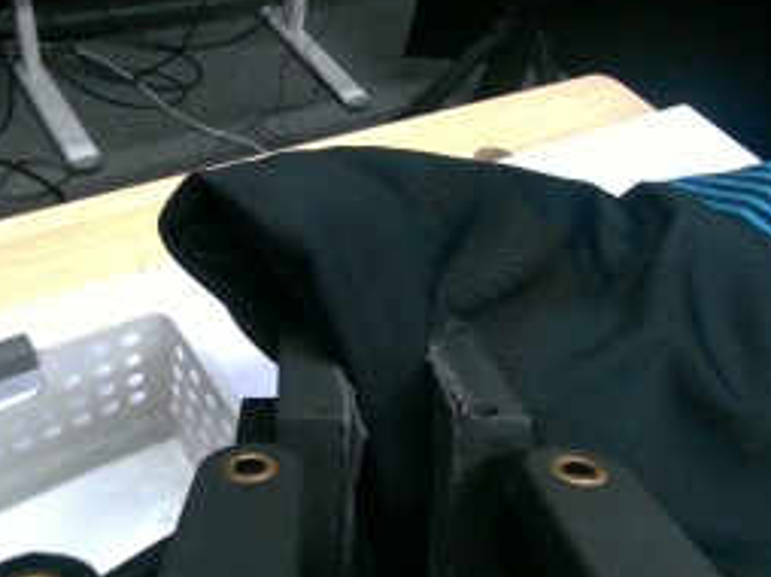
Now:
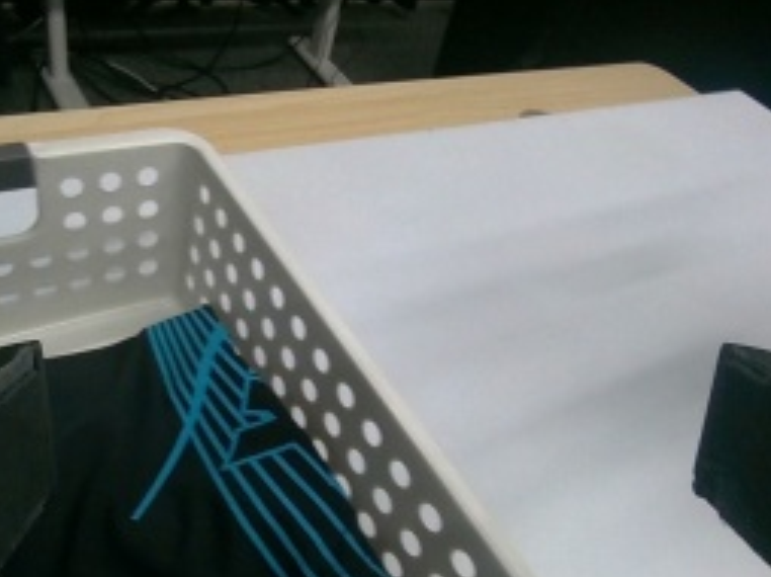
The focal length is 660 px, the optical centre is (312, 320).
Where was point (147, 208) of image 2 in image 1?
[132, 359]
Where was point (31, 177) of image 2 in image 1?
[36, 361]
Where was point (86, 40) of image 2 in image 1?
[54, 27]
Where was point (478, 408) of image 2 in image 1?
hidden
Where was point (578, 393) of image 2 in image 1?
hidden
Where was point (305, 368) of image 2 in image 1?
hidden
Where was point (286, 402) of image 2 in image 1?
hidden
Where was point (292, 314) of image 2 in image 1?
hidden
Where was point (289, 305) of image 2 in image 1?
hidden
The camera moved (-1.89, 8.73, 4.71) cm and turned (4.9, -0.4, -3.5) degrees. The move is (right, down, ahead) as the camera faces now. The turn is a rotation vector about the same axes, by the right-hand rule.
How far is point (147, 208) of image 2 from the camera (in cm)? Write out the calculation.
In image 1: (132, 359)
Lens distortion: small
Corrected for the turn = (132, 359) rotated by (-4.9, 0.4, 3.5) degrees = (132, 405)
Parallax in y = 405 − 208 = 197 px
Pixels from centre = 405 − 320 = 85 px
Depth = (focal length × move down − pixels from centre × move ahead) ÷ parallax = (660 × 8.73 − 85 × 4.71) ÷ 197 = (5761.8 − 400.35) ÷ 197 = 5361.45 ÷ 197 = 27.2 cm
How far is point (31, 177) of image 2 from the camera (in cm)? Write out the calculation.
In image 1: (36, 361)
Lens distortion: small
Corrected for the turn = (36, 361) rotated by (-4.9, 0.4, 3.5) degrees = (36, 401)
Parallax in y = 401 − 177 = 224 px
Pixels from centre = 401 − 320 = 81 px
Depth = (focal length × move down − pixels from centre × move ahead) ÷ parallax = (660 × 8.73 − 81 × 4.71) ÷ 224 = (5761.8 − 381.51) ÷ 224 = 5380.29 ÷ 224 = 24.0 cm
